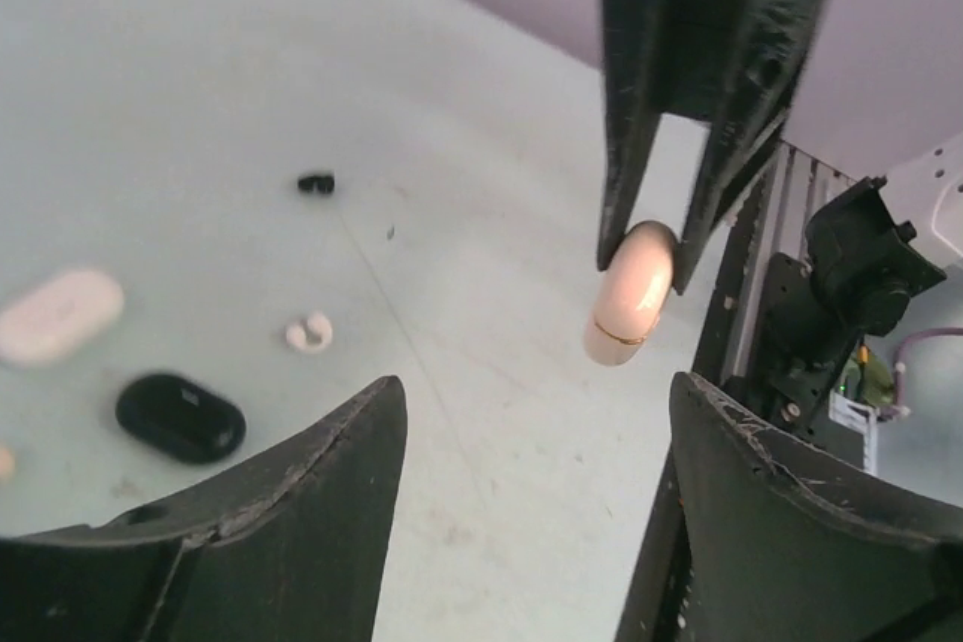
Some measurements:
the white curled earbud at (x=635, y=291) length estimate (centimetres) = 5.5
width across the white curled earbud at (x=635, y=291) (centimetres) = 2.2
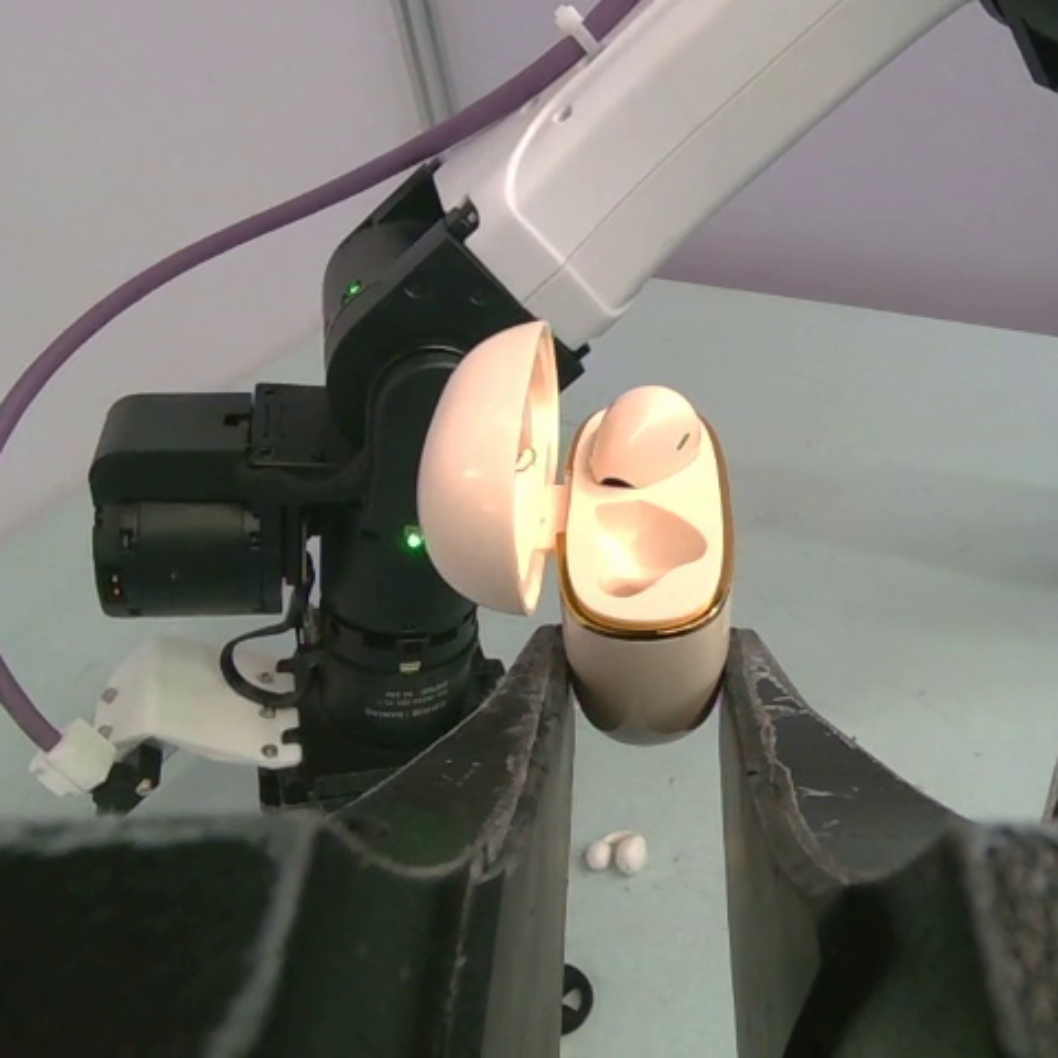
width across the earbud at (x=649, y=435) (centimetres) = 1.5
